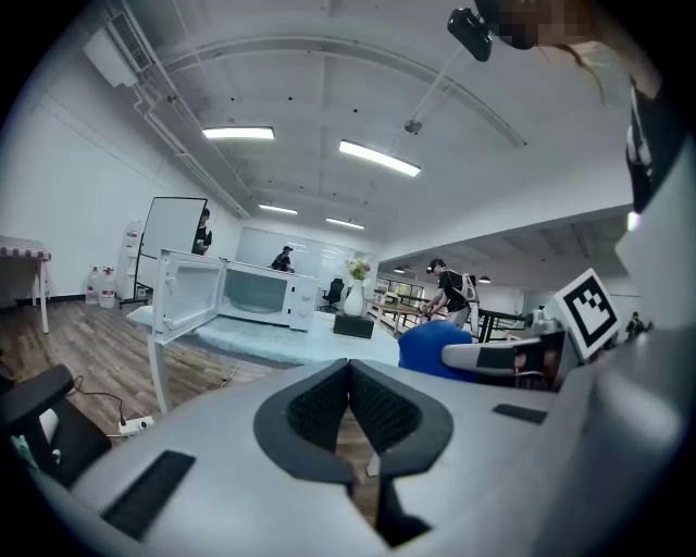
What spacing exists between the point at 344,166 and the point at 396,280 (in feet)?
13.615

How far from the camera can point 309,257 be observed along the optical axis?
5835mm

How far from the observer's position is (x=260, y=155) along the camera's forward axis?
10.892 ft

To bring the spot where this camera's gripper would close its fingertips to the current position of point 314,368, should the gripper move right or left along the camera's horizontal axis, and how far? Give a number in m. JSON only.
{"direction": "left", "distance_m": 0.028}

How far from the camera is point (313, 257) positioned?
5860 mm

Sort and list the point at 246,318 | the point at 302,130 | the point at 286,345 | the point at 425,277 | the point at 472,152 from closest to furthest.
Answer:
the point at 286,345, the point at 246,318, the point at 472,152, the point at 302,130, the point at 425,277

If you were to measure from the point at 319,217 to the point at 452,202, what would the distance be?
4478mm

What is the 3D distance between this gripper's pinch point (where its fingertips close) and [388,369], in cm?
2.6

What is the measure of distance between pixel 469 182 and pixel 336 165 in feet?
9.866

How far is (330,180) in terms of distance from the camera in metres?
4.263

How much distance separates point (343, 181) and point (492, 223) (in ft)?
12.275

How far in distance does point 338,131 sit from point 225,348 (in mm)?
3697

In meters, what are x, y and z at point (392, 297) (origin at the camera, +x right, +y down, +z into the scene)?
(0.914, 0.392, 3.339)

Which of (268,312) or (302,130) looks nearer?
(268,312)

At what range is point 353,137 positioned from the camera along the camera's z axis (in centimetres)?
261.2

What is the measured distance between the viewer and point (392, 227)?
18.843ft

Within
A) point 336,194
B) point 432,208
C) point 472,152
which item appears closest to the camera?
point 472,152

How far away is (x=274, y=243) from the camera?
18.454ft

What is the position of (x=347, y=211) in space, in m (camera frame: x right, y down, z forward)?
(-0.026, -2.519, 5.875)

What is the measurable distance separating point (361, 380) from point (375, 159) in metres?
2.725

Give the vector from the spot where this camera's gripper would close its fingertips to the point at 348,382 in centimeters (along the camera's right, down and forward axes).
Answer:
(-0.8, 1.7, -0.9)

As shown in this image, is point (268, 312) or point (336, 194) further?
point (336, 194)

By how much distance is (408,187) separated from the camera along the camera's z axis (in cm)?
381.5

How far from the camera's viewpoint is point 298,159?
11.468 feet

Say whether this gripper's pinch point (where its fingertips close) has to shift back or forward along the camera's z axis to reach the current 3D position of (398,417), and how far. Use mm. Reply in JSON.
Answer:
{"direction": "back", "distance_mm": 49}

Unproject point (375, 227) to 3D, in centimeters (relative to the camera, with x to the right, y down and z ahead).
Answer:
(107.3, -198.5, 617.8)

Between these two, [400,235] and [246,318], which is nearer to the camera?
[246,318]
